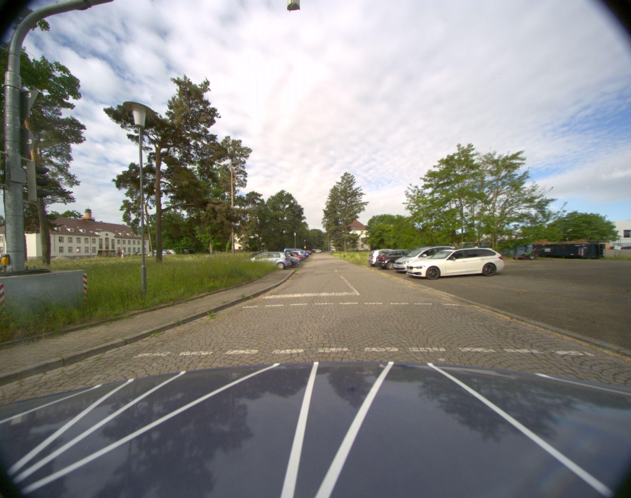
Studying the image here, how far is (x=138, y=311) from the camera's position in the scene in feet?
18.3

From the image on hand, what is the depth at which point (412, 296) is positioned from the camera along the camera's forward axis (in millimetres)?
7772

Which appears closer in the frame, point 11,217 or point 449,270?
point 11,217

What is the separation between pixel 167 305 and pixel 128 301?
0.87m

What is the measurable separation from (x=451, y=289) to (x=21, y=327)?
11608mm

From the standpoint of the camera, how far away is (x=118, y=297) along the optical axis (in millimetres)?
5692

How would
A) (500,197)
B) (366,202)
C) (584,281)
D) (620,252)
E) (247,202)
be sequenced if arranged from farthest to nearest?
(366,202) → (247,202) → (620,252) → (500,197) → (584,281)

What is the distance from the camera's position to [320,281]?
1163cm

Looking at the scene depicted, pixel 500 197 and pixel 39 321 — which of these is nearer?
pixel 39 321

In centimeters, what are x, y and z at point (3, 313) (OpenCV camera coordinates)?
(-531, 105, 375)

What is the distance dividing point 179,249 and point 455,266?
8672 centimetres

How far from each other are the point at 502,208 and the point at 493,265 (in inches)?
644

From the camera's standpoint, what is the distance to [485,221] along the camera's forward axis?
18.3 m

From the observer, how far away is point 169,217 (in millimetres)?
18264

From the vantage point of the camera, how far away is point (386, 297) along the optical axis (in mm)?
7696

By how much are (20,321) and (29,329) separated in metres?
0.22

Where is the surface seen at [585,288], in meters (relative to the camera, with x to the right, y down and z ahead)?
(9.28, 1.29, 7.65)

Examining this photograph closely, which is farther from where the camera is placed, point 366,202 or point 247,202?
point 366,202

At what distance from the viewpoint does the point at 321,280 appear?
39.4 ft

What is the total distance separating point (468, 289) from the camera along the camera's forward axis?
8.47 metres

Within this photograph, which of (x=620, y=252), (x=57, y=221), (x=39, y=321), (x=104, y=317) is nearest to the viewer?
(x=39, y=321)

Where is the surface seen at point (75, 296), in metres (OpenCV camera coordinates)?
(-5.27, 0.99, 4.84)

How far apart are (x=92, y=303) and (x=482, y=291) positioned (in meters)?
11.6
